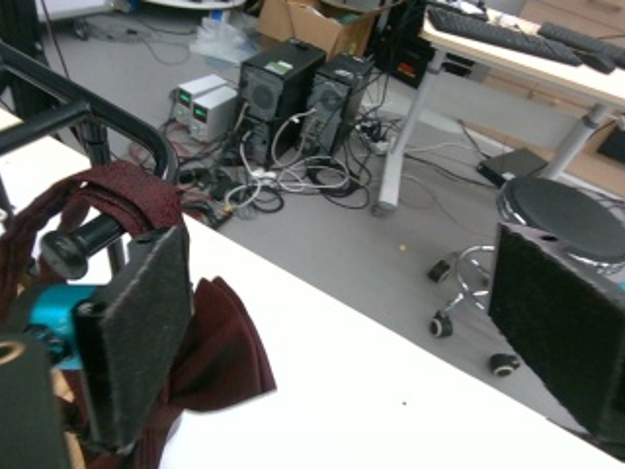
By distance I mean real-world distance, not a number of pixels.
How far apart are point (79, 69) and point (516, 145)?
7.120 feet

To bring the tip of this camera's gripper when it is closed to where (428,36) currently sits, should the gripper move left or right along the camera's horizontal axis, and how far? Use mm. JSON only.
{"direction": "right", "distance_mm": 293}

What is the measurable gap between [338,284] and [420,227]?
1.568ft

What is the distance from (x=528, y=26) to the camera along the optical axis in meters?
1.414

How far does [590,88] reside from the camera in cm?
108.9

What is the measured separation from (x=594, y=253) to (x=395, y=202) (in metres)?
0.690

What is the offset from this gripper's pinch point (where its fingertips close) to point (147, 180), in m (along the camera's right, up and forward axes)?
(-0.052, 0.022, 0.009)

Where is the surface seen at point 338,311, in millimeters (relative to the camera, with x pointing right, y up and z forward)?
(23, -68, 375)

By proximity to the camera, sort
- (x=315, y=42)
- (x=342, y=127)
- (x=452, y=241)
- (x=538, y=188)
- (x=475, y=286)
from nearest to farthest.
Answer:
(x=538, y=188), (x=475, y=286), (x=452, y=241), (x=342, y=127), (x=315, y=42)

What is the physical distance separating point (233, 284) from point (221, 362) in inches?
8.03

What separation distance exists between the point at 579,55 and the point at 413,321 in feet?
2.972

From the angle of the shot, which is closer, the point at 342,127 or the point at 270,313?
the point at 270,313

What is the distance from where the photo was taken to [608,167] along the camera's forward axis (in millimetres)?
2127

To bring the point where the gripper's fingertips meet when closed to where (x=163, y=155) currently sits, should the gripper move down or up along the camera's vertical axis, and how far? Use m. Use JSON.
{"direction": "up", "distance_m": 0.031}

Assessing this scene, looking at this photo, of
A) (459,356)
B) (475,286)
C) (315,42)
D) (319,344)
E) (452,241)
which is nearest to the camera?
(319,344)

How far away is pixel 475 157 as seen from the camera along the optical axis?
212.5cm

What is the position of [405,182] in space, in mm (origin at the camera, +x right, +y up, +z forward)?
(385, 216, 1792)

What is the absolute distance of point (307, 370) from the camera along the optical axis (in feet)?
0.999

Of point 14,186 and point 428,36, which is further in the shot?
point 428,36

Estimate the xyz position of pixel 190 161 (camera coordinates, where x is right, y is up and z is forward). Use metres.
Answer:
(-0.446, 0.267, 1.530)

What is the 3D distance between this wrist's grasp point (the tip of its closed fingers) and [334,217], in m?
1.393

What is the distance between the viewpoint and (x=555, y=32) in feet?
4.491

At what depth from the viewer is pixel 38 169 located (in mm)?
393

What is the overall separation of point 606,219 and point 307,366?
1.056 meters

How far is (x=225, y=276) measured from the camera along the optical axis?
0.370 meters

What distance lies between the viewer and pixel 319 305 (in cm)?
37.4

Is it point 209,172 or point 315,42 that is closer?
point 209,172
